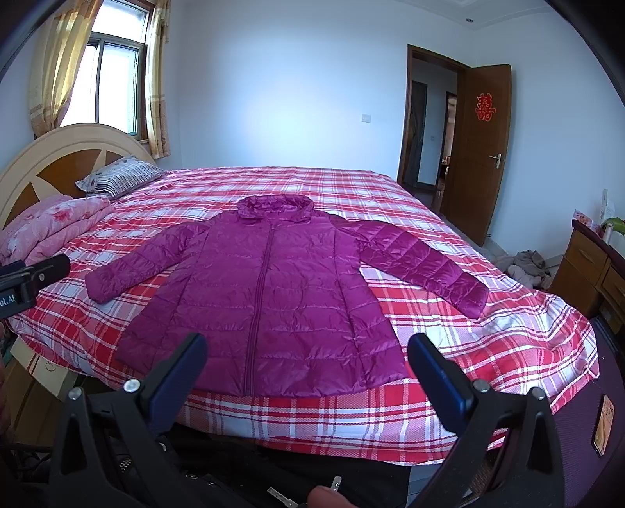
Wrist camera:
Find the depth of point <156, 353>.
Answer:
312 mm.
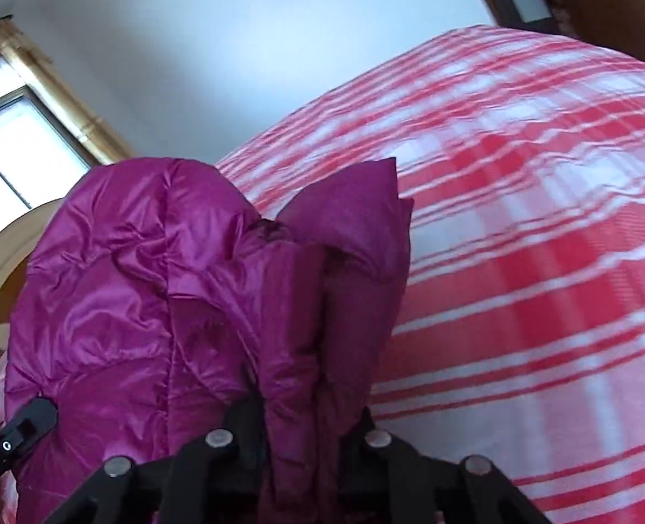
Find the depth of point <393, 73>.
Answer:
801 mm.
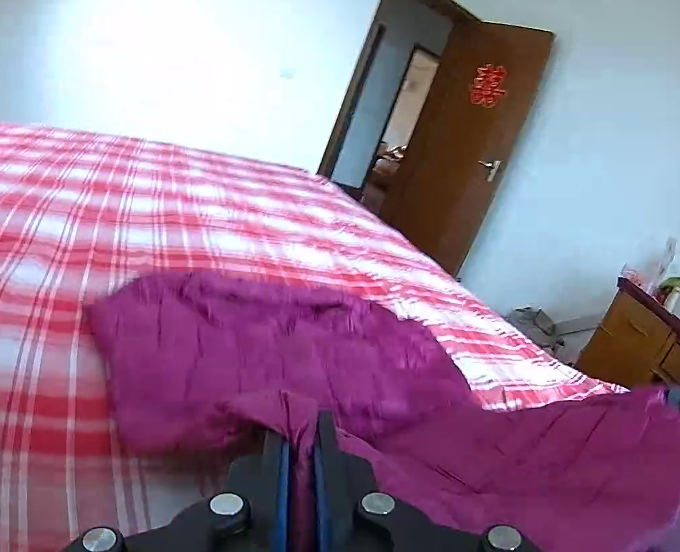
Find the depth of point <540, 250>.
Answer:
2367 mm.
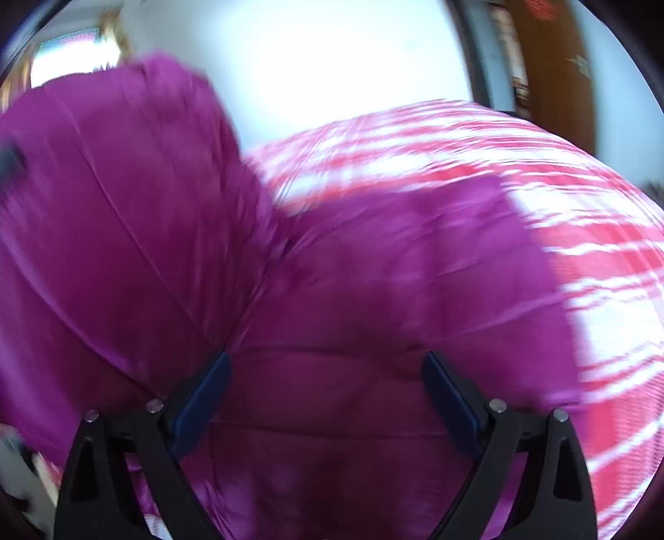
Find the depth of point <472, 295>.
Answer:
143 mm.
